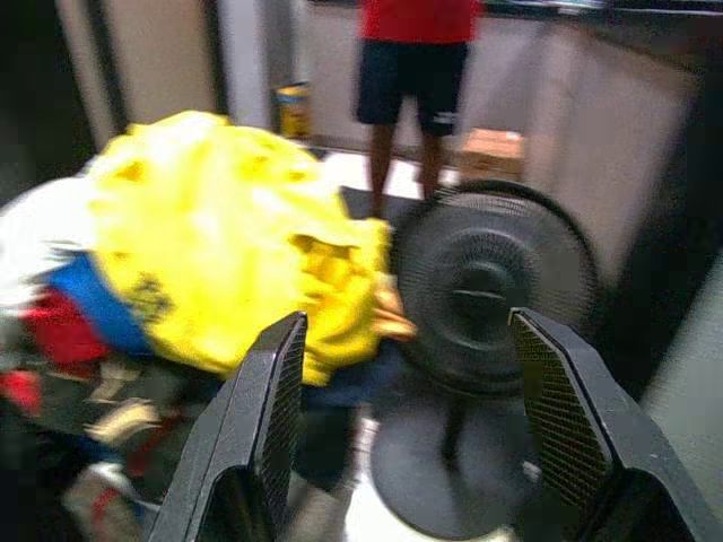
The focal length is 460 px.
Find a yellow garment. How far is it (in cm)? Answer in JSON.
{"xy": [224, 232], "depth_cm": 36.2}
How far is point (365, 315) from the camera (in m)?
0.393
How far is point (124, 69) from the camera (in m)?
0.945
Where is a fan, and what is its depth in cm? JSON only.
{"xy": [490, 247], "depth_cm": 66.4}
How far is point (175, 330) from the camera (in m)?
0.329
